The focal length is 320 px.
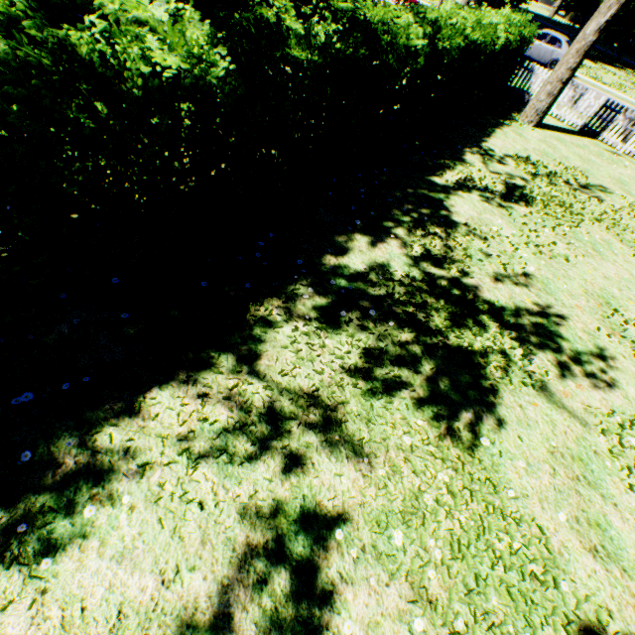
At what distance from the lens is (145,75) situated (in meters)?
2.94

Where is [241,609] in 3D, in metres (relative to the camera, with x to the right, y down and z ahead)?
(-0.59, 2.26, 2.46)

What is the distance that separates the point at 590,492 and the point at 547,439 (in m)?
0.67

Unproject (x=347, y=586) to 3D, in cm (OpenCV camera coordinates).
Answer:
(26, 229, 270)

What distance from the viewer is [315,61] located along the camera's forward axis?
4.18 meters

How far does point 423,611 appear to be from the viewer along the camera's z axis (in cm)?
271

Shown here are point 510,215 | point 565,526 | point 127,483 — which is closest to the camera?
point 127,483

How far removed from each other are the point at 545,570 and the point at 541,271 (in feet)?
17.1

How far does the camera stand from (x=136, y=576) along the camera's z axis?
242cm

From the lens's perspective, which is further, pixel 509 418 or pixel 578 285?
pixel 578 285

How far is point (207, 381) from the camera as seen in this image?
3.44 meters

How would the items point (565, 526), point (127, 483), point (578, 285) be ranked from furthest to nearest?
point (578, 285), point (565, 526), point (127, 483)

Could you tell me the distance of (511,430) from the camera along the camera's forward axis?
4008 millimetres

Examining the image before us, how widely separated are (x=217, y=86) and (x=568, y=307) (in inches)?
260

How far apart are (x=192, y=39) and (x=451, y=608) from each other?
18.4ft

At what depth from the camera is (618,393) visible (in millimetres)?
4859

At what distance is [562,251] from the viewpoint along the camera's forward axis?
7070mm

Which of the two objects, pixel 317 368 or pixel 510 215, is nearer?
pixel 317 368

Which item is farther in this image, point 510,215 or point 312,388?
point 510,215

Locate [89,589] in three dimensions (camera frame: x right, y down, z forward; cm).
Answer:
(-167, 200, 233)

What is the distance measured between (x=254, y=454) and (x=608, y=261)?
8.86m

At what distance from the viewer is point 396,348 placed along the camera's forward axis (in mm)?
4285

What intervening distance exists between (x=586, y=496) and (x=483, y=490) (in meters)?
1.44
